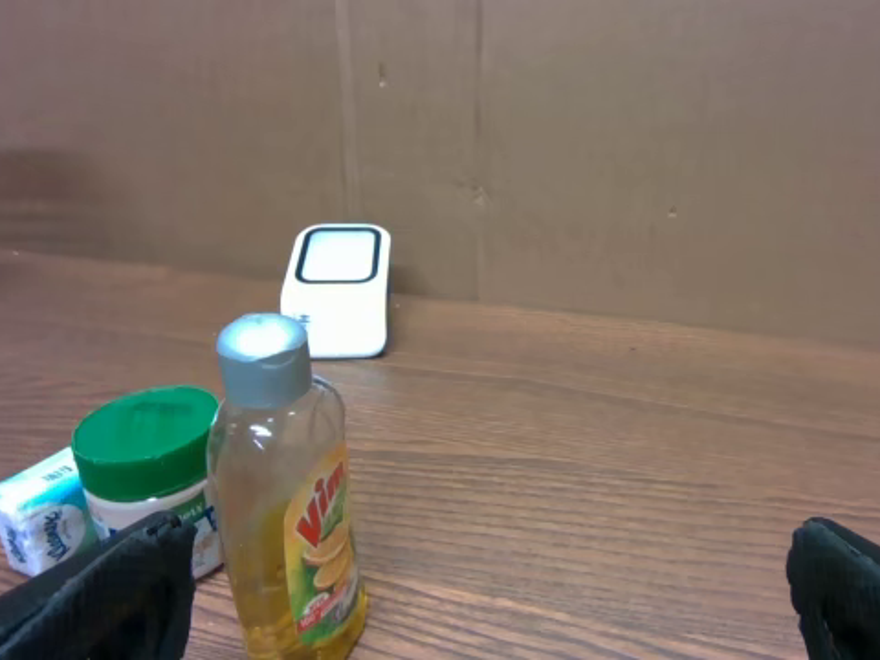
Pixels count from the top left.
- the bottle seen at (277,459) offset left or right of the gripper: Left: 8 cm
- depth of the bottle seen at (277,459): 21 cm
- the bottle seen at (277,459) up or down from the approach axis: Down
